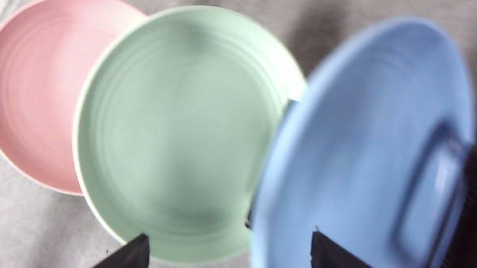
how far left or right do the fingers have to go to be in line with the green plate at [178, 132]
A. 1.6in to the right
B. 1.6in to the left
B
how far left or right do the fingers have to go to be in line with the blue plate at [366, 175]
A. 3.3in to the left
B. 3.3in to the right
B
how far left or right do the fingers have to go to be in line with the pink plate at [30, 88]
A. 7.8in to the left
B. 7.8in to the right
A
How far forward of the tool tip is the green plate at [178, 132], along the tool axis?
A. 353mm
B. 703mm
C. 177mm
C
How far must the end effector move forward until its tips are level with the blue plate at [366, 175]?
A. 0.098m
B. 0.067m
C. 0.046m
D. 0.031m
A
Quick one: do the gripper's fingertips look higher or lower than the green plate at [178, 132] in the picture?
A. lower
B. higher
A
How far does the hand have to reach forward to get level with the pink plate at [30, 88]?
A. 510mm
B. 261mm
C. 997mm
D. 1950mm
B
